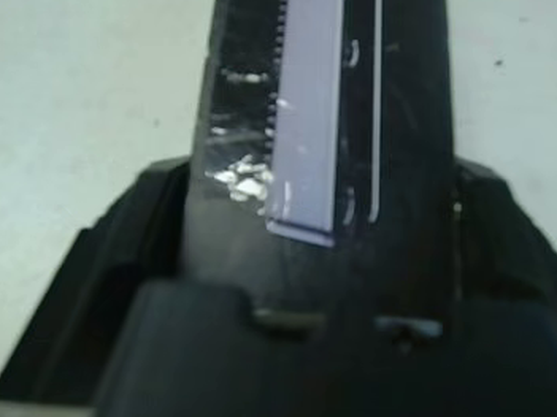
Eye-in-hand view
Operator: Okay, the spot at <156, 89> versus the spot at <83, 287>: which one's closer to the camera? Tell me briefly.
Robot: The spot at <83, 287> is the nearer one.
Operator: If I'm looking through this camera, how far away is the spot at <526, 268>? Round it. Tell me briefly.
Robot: Looks like 0.08m.
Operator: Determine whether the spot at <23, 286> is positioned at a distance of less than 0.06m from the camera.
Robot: No.
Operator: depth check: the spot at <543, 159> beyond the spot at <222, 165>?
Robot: Yes.
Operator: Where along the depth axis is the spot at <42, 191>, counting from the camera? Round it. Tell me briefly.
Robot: That's 0.14m.
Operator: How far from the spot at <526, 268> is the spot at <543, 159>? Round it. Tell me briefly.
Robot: That's roughly 0.10m.
